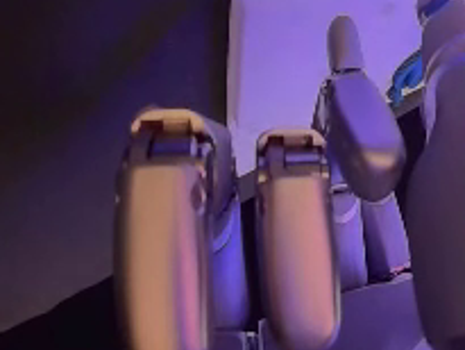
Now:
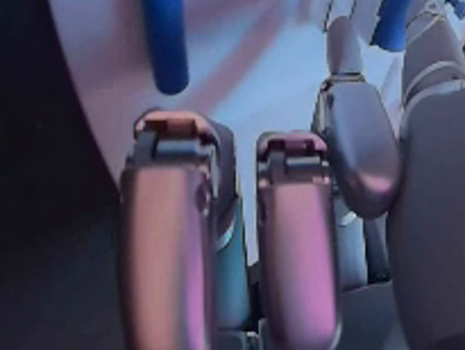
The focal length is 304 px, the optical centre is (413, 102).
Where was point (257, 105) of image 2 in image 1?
out of view
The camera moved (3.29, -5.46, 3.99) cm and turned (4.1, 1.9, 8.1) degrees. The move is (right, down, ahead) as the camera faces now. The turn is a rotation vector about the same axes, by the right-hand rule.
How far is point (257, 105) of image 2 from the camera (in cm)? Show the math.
Same point in image 1: out of view, so can't triangulate
Estimated depth ≈ 16.2 cm
